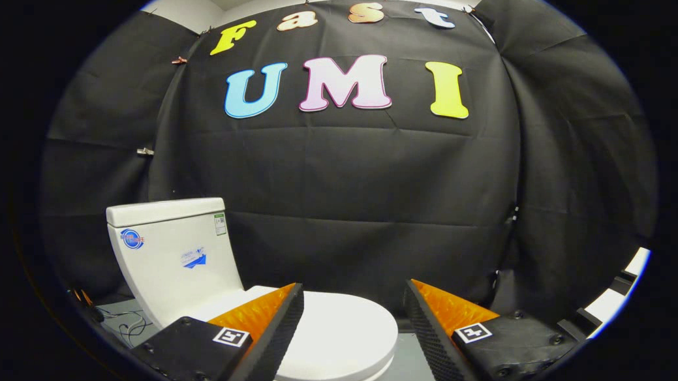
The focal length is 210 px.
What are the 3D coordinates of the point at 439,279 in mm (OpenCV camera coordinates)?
(378, 389, 684)

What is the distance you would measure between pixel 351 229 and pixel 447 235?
34.8 cm

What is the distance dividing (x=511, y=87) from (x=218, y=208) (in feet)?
3.990

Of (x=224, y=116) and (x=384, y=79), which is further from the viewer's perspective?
(x=224, y=116)

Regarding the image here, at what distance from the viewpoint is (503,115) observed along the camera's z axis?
2.040 feet

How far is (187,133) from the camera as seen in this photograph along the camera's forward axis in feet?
2.825

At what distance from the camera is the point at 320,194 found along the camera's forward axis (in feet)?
2.462

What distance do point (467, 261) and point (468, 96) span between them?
0.740m

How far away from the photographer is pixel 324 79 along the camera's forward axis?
2.452 ft

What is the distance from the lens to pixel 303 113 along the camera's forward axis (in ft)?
2.504

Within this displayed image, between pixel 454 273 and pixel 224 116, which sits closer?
pixel 454 273

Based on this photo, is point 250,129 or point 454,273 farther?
point 250,129

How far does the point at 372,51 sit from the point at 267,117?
53.8 centimetres

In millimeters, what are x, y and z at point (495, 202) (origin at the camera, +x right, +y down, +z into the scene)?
(581, 48, 643)

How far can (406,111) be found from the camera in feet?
2.289

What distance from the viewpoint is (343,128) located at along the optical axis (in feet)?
2.422

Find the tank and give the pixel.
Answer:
(174, 256)

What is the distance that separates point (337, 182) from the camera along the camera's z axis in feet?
2.432
